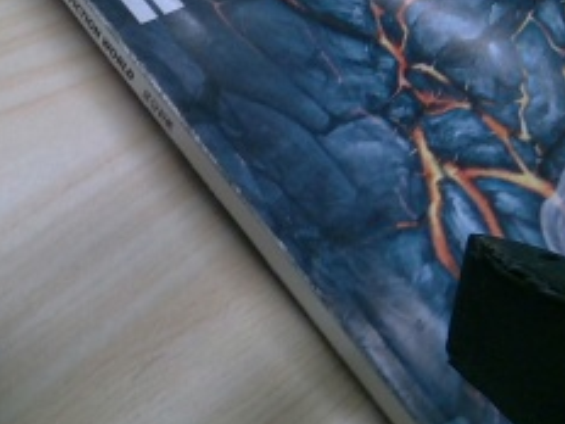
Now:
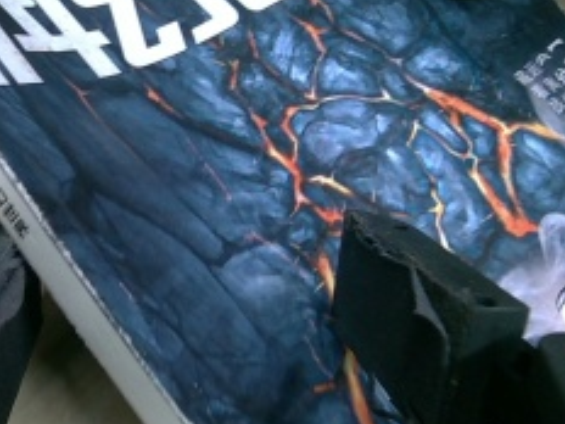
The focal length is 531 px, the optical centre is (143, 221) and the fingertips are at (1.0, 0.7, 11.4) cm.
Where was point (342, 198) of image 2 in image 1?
[439, 85]
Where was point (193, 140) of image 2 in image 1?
[313, 30]
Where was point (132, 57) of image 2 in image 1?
out of view
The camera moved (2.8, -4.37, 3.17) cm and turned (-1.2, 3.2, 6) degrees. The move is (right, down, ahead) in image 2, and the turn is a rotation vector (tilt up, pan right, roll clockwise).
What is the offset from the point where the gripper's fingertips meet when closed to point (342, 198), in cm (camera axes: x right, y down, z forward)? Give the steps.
Same point in image 1: (439, 85)
Lens distortion: small
Without the rotation = (439, 85) rotated by (1.2, -3.2, -6) degrees = (387, 49)
Disparity in y = 49 − 198 = -149 px
Pixels from centre = 49 − 221 = -172 px
Depth = (focal length × move down − pixels from centre × move ahead) / disparity = (531 × (-4.37) − (-172) × 3.17) / (-149) = (-2320.47 − (-545.24)) / (-149) = -1775.23 / (-149) = 11.9 cm
Right of the camera = (x − centre x) × depth / focal length = (342 − 143) × 11.9 / 531 = 4.5 cm
Down from the camera = (y − centre y) × depth / focal length = (198 − 221) × 11.9 / 531 = -0.5 cm
Offset = (right, down, depth) − fingertips = (4.5, -0.5, 11.9) − (1.0, 0.7, 11.4) = (3.5, -1.2, 0.5) cm
Would closing now pinch that exact spot? maybe
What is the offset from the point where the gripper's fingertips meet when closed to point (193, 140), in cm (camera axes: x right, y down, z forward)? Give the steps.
Same point in image 1: (313, 30)
Lens distortion: small
Without the rotation = (313, 30) rotated by (1.2, -3.2, -6) degrees = (261, 5)
Disparity in y = 5 − 140 = -135 px
Pixels from centre = 5 − 221 = -216 px
Depth = (focal length × move down − pixels from centre × move ahead) / disparity = (531 × (-4.37) − (-216) × 3.17) / (-135) = (-2320.47 − (-684.72)) / (-135) = -1635.75 / (-135) = 12.1 cm
Right of the camera = (x − centre x) × depth / focal length = (193 − 143) × 12.1 / 531 = 1.1 cm
Down from the camera = (y − centre y) × depth / focal length = (140 − 221) × 12.1 / 531 = -1.8 cm
Offset = (right, down, depth) − fingertips = (1.1, -1.8, 12.1) − (1.0, 0.7, 11.4) = (0.1, -2.5, 0.7) cm
Would closing now pinch that exact spot? no
